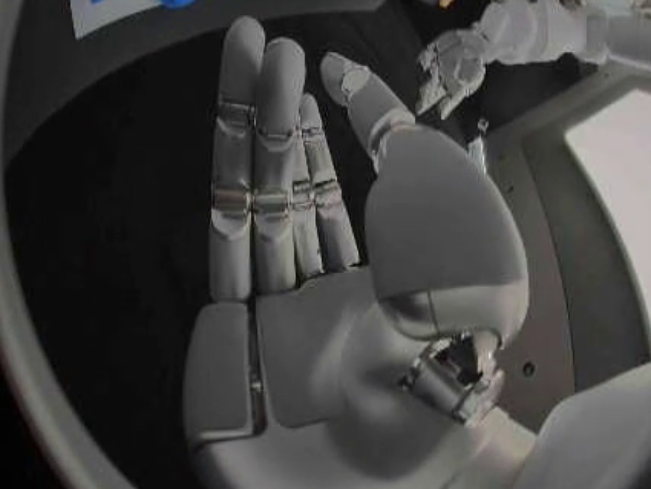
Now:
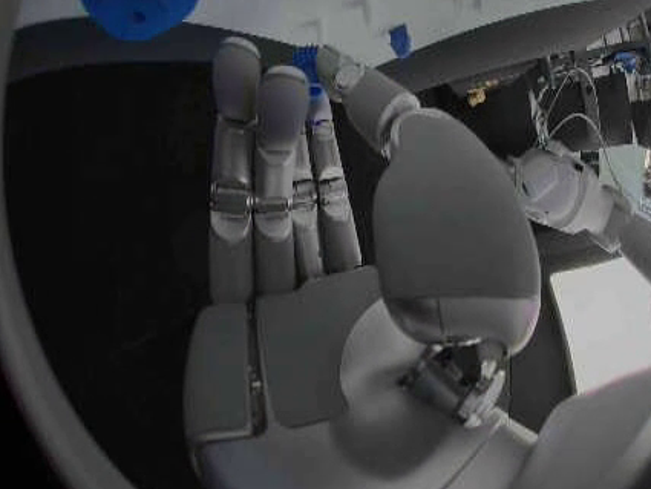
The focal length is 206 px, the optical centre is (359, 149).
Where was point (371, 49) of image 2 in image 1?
out of view
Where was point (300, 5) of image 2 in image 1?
out of view
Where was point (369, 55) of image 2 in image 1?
out of view
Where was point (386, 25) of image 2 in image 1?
out of view
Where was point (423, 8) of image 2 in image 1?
out of view
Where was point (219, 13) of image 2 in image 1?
out of view
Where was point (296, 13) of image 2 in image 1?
out of view
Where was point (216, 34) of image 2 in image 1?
[218, 2]
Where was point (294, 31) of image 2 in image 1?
out of view
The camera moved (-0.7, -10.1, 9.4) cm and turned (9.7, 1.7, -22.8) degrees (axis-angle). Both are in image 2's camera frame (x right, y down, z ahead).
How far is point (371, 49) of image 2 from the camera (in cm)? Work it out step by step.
Same point in image 1: out of view, so can't triangulate
Depth ~ 23.4 cm
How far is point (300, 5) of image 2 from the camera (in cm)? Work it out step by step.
Same point in image 1: out of view, so can't triangulate
Depth ~ 12.5 cm
